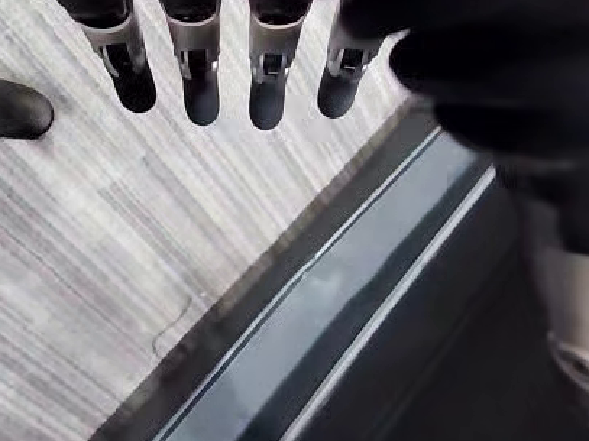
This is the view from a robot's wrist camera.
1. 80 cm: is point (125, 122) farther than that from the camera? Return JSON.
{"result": false}
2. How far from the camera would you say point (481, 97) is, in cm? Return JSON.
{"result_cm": 7.3}
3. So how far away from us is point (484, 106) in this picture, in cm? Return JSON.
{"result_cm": 7.5}
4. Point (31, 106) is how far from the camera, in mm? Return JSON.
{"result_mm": 502}
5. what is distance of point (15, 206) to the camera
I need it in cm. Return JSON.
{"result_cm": 54.0}
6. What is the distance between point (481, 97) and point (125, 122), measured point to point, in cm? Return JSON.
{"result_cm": 60.3}
